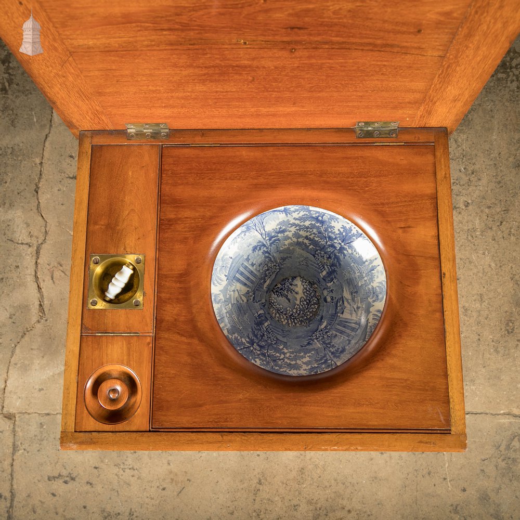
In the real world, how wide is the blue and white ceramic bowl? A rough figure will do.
roughly 11 in
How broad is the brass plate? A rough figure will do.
3 in
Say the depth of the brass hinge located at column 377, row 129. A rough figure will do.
40 in, roughly.
